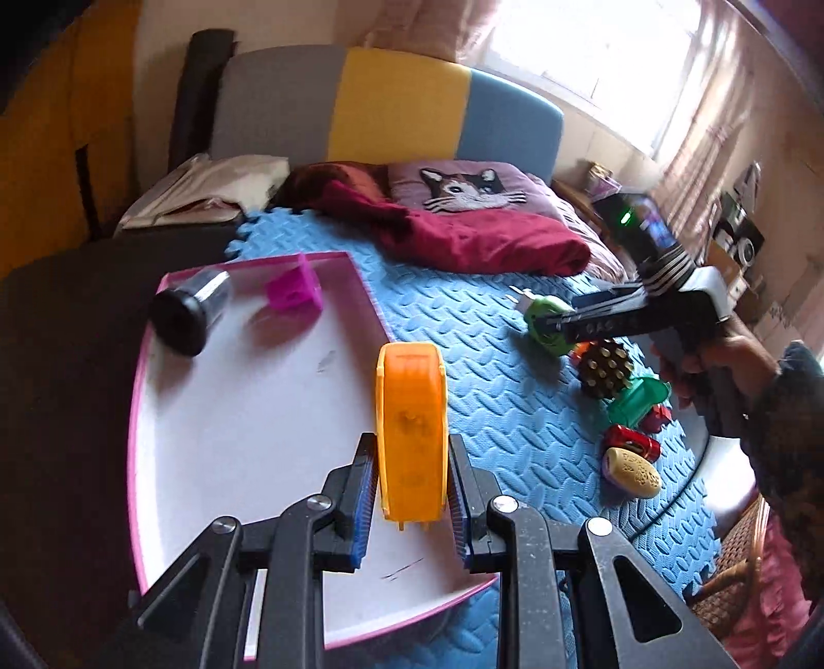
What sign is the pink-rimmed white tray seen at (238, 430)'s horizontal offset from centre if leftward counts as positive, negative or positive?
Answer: positive
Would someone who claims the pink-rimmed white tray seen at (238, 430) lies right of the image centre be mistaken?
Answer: yes
